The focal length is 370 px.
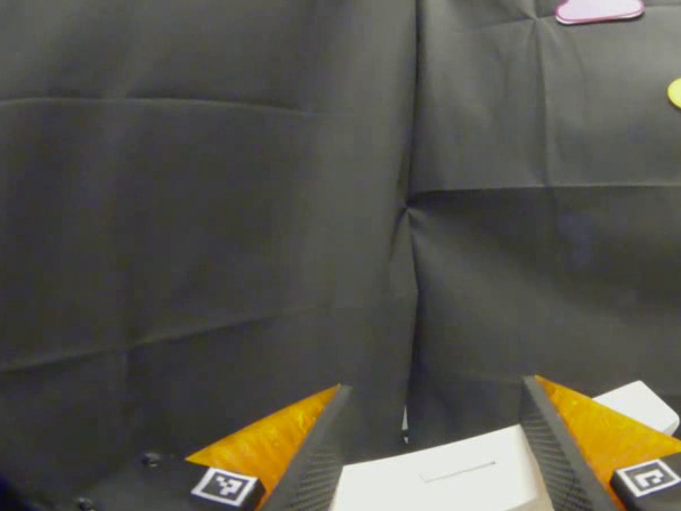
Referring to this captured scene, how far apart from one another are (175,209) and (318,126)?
0.310 m

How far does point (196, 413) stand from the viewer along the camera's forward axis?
0.545m

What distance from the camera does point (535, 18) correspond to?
0.520m

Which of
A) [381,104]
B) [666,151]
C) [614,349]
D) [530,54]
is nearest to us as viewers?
[666,151]

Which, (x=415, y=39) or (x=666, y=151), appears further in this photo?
(x=415, y=39)

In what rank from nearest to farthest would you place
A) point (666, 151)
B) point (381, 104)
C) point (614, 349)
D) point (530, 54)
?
1. point (666, 151)
2. point (614, 349)
3. point (530, 54)
4. point (381, 104)

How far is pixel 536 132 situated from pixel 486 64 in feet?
0.736

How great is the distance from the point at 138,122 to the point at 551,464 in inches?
23.62

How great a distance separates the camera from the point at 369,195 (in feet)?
2.326

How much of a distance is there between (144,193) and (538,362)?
2.390 feet

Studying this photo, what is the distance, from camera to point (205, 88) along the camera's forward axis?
50.8cm

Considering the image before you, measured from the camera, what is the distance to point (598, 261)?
1.574 ft

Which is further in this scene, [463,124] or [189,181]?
[463,124]

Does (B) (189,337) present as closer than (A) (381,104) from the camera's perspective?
Yes

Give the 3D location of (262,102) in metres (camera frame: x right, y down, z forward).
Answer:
(-0.147, -0.292, 0.572)

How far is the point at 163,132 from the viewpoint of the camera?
1.580 feet

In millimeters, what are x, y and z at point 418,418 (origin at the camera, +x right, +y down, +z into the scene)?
(169, 464, 814)

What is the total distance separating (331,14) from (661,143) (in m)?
0.700

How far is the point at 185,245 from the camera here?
1.739ft

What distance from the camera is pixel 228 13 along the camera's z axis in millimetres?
495

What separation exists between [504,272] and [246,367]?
0.501m

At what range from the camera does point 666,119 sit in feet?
1.182

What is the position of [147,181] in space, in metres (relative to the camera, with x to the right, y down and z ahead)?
(-0.293, -0.113, 0.479)
